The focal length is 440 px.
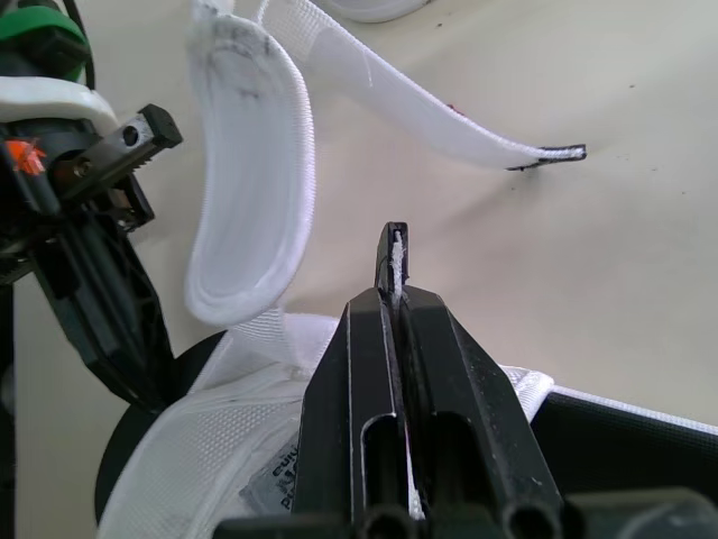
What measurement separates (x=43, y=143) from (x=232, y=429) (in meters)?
0.107

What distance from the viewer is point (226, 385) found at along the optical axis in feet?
0.466

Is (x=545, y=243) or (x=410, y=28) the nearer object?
(x=545, y=243)

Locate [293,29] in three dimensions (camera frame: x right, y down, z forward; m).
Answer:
(-0.017, -0.065, 0.118)

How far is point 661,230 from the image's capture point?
0.129m

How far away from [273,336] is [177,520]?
59mm

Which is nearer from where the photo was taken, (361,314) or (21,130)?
(361,314)

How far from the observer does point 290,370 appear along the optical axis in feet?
0.449

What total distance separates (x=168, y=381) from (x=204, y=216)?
6.7cm

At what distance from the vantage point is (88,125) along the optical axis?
0.152 metres

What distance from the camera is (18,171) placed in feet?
0.440

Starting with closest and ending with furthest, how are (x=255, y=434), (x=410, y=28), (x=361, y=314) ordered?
(x=361, y=314)
(x=255, y=434)
(x=410, y=28)

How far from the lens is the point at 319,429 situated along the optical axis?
0.061 m

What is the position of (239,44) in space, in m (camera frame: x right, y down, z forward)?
(-0.030, -0.058, 0.112)

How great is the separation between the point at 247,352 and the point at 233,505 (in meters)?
0.046

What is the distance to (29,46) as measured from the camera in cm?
15.5

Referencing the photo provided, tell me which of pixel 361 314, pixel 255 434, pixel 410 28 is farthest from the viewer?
pixel 410 28

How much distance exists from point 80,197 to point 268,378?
0.277ft

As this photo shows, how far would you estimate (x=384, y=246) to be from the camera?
0.094 meters

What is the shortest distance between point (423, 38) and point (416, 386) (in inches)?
6.83

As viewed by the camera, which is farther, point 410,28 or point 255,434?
point 410,28

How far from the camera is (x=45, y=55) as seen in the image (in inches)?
6.25

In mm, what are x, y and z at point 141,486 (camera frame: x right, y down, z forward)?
(-68, 68, 136)
